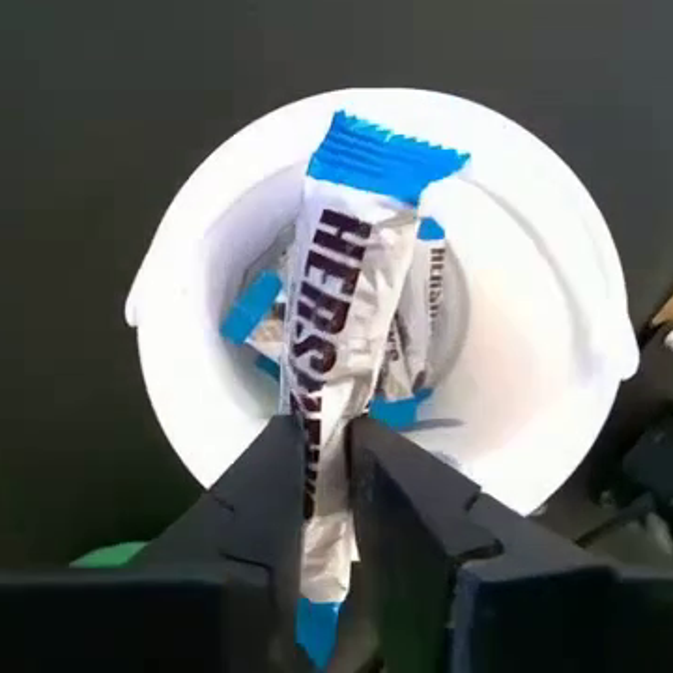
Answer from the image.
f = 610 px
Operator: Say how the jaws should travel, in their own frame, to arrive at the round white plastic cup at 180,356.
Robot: Left by 4.3 cm / down by 2.1 cm / forward by 9.0 cm
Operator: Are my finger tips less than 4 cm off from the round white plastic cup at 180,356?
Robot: Nope
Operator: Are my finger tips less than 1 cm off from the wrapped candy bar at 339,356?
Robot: Nope
